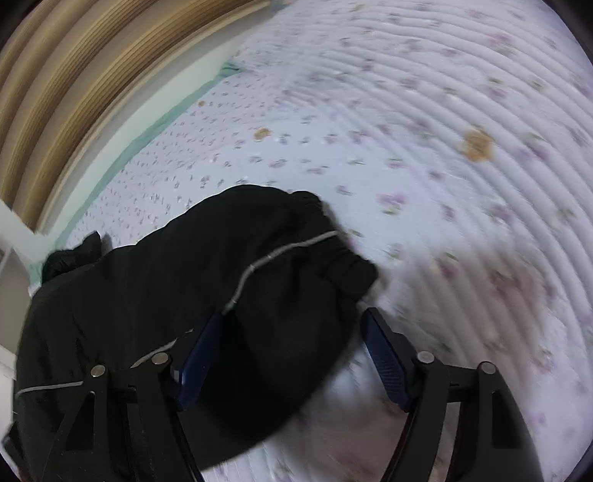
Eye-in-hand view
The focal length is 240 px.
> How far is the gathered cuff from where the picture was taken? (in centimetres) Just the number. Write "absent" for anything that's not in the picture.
12.6
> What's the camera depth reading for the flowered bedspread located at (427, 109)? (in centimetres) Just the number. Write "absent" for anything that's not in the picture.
12.8
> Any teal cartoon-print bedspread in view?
No
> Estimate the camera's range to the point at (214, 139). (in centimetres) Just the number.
30.3
